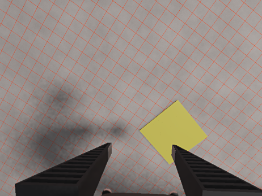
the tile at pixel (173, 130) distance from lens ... 294 millimeters
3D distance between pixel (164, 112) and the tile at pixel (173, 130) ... 45 millimeters
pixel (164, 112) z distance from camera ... 292 millimeters
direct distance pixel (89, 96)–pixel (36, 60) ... 127 millimeters
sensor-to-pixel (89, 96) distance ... 308 millimeters
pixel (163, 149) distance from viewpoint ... 301 millimeters
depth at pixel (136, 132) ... 308 millimeters
